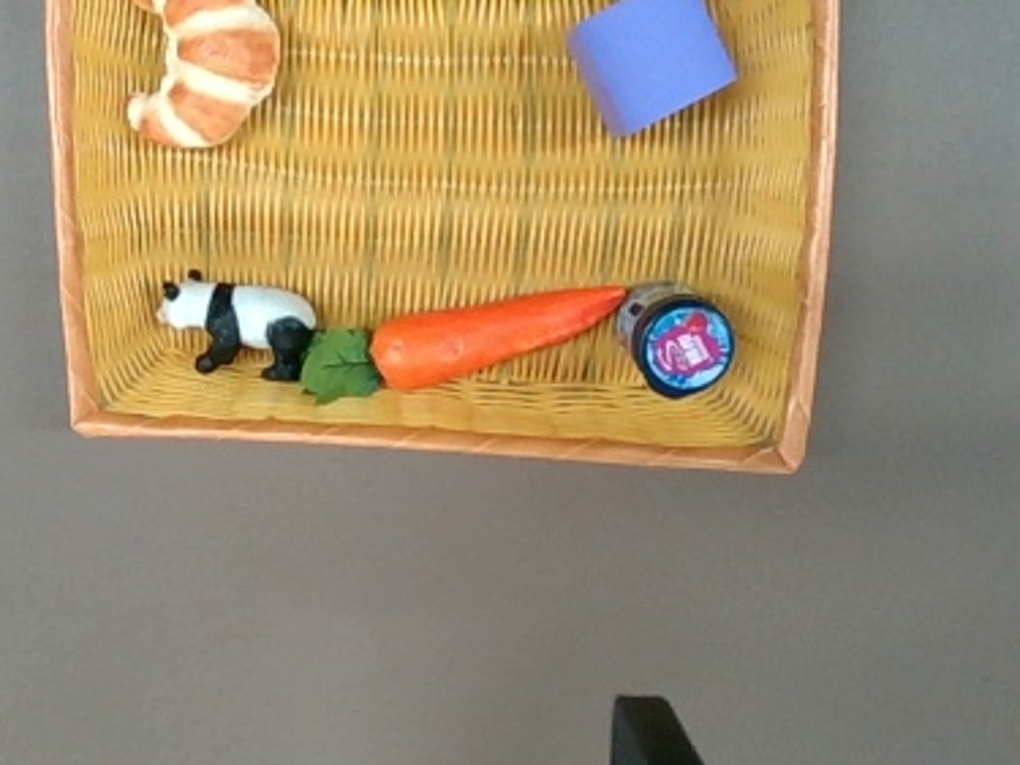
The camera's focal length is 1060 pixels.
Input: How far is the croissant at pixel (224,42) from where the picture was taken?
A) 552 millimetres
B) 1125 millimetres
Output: A
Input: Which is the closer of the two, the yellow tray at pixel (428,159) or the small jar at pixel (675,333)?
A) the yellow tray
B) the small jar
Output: B
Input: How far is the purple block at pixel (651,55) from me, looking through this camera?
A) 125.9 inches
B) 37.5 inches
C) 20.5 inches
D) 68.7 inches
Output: C
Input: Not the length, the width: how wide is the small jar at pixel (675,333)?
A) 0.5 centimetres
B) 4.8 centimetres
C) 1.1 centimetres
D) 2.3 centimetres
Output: B
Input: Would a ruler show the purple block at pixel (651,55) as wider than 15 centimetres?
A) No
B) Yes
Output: A
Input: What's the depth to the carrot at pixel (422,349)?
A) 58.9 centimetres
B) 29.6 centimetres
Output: A
